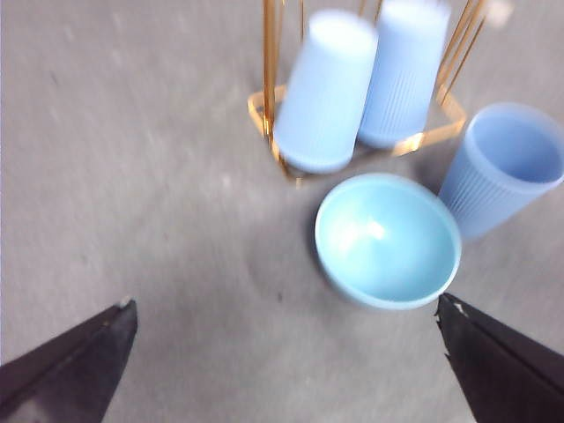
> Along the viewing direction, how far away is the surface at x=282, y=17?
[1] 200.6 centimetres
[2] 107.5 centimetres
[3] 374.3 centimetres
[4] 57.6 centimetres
4
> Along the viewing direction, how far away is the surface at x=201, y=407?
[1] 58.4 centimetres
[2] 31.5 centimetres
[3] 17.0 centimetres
2
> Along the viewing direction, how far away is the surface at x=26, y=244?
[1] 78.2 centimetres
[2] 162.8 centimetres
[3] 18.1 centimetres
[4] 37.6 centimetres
4
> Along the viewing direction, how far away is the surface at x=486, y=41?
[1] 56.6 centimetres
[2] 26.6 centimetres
1
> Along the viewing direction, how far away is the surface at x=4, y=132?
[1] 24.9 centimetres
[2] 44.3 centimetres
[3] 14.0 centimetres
2
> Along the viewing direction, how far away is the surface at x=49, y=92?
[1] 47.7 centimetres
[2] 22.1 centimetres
1
